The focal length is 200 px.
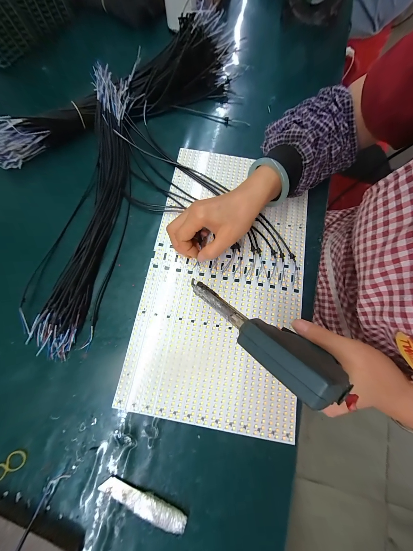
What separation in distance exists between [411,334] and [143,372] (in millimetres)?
289

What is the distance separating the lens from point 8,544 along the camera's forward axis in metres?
0.208

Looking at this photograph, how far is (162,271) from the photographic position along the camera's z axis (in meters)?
0.298

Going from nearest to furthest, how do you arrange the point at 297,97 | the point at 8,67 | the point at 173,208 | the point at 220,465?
1. the point at 220,465
2. the point at 173,208
3. the point at 8,67
4. the point at 297,97

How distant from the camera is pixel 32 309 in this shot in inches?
11.23

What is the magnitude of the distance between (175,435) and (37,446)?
171mm

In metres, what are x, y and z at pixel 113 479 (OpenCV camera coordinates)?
(-0.111, 0.244, 0.233)

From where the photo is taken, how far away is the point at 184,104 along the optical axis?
37.9cm

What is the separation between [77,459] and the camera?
0.783ft

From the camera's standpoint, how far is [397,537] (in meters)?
0.848

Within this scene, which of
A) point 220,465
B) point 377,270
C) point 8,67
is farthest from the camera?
point 8,67

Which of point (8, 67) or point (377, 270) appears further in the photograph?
point (8, 67)

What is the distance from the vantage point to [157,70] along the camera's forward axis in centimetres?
34.6

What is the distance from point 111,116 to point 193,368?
17.04 inches

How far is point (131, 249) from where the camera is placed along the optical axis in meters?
0.309

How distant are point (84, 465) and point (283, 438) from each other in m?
0.247

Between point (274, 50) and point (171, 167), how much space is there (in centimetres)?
42.6

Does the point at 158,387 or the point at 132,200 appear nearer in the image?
the point at 158,387

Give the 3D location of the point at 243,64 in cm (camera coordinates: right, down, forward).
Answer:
(7.4, -42.8, 39.6)

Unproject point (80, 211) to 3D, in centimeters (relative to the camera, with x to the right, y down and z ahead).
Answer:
(-21.0, -10.7, 32.4)

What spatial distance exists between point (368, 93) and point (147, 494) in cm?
55.0

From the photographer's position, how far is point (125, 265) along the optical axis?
301 millimetres
